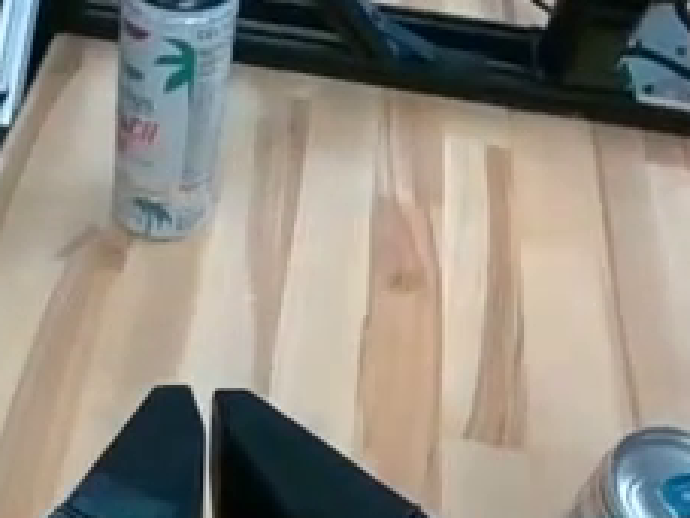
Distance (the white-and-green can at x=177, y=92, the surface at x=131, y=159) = 0.06 m
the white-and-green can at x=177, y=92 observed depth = 0.48 m
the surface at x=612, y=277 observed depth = 0.61 m
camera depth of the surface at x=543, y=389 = 0.54 m
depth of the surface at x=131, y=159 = 0.52 m
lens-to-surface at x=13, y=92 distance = 0.61 m
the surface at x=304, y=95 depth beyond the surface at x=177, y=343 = 0.17 m
